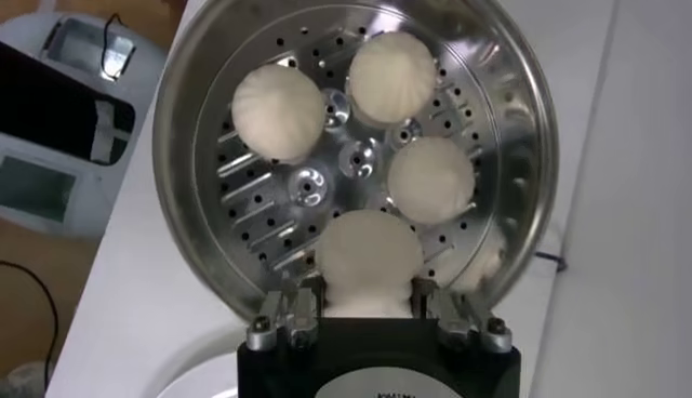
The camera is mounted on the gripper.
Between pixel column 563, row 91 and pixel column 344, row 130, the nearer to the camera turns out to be pixel column 344, row 130.
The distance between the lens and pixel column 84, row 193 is 34.5 inches.
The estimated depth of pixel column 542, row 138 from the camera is 11.0 inches.
